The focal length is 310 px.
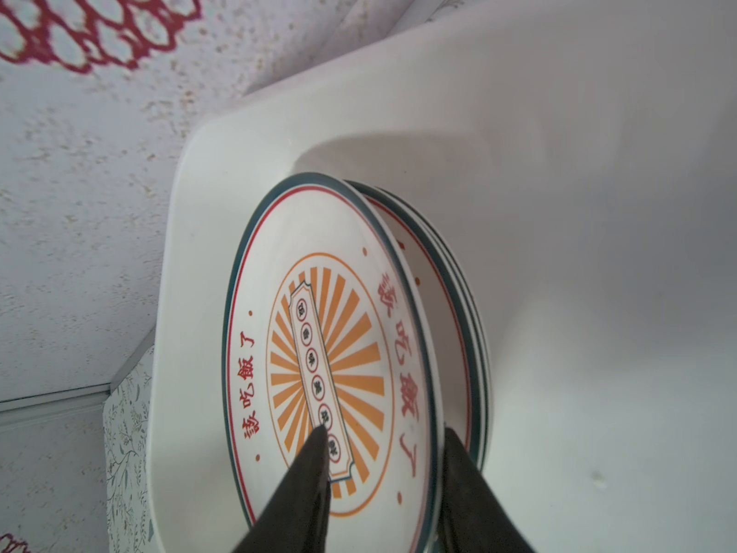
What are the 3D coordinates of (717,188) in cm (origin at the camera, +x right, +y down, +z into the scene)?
(11.1, -2.6, 9.2)

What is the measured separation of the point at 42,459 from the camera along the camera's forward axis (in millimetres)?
584

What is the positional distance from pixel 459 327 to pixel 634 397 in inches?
2.55

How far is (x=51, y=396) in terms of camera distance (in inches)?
23.80

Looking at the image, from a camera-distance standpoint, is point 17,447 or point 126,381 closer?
point 126,381

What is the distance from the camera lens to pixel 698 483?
0.095m

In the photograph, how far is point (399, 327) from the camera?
116 mm

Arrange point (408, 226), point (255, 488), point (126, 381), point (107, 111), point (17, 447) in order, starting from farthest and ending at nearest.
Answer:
point (17, 447), point (126, 381), point (107, 111), point (255, 488), point (408, 226)

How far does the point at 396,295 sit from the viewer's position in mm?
109

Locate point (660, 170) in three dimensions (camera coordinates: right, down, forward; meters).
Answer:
(0.100, -0.034, 0.100)

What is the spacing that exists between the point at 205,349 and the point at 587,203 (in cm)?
24.3

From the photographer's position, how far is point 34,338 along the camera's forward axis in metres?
0.424

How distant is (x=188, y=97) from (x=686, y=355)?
299mm

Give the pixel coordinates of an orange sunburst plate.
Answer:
(327, 335)

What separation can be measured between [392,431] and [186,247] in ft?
0.571

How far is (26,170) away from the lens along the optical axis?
0.232 meters

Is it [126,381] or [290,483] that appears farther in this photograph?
[126,381]

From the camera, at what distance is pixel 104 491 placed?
24.35 inches
